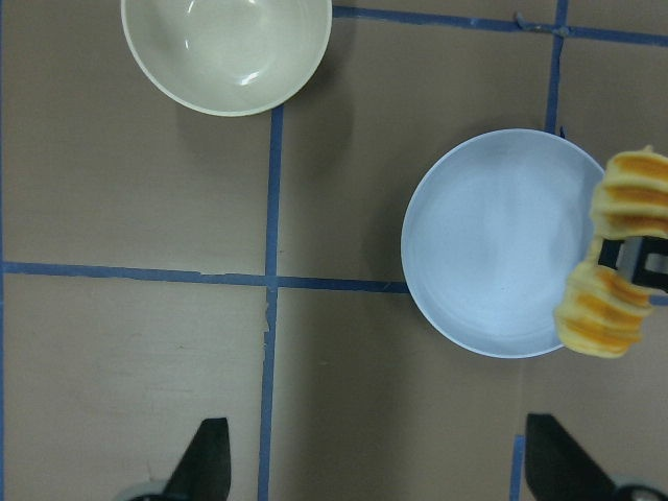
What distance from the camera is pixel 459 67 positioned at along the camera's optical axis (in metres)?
0.427

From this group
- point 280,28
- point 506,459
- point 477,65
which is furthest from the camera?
point 506,459

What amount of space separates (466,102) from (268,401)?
323mm

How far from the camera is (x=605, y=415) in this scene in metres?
0.463

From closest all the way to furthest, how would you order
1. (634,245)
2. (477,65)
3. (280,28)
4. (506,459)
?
(634,245)
(280,28)
(477,65)
(506,459)

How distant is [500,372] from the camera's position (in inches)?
17.90

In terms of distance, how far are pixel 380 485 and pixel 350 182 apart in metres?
0.286

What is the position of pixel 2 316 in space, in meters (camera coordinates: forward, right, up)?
(0.425, -0.295, -0.057)

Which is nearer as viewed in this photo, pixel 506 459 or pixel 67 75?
pixel 67 75

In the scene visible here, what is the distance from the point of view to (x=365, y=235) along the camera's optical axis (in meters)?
0.436

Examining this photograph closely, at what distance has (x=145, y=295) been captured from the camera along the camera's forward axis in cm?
43.0

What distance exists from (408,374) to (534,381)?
0.121 metres

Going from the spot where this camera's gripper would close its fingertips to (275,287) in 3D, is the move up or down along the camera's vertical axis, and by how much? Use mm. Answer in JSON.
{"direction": "up", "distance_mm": 26}

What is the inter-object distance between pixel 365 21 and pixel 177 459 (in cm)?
42.8

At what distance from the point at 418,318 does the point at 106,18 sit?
0.376 meters

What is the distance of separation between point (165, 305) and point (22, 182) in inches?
6.34

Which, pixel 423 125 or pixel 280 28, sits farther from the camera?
pixel 423 125

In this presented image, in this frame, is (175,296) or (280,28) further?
(175,296)

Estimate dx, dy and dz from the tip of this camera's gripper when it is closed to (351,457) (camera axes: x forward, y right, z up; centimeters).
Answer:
(29.3, 0.1, -13.5)

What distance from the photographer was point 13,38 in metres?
0.406

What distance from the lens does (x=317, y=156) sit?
0.427 meters

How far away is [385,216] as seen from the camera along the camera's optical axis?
43.6 cm

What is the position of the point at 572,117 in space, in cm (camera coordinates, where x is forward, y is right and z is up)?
(43.7, 21.3, 12.2)

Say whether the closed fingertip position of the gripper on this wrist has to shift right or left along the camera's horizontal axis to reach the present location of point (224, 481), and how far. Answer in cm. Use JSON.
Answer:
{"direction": "left", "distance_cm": 4.5}

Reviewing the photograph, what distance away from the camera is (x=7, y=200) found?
0.417m

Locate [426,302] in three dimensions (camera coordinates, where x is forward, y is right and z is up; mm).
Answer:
(426, 79, -44)

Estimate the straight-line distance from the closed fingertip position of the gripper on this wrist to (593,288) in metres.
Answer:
0.215
